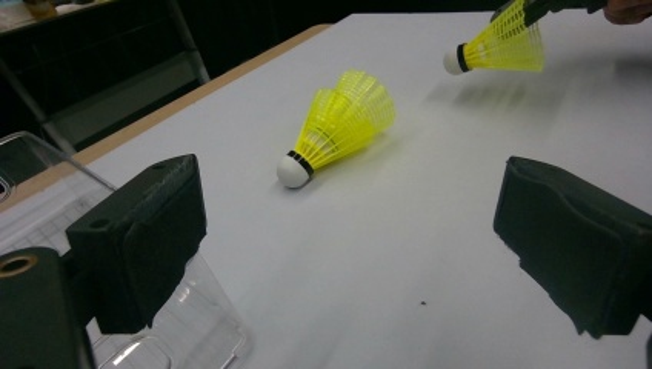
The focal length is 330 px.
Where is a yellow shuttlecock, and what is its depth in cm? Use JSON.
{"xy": [351, 113], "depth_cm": 26.7}
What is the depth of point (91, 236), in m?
0.061
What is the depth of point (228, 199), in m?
0.281
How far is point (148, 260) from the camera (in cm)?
7.0
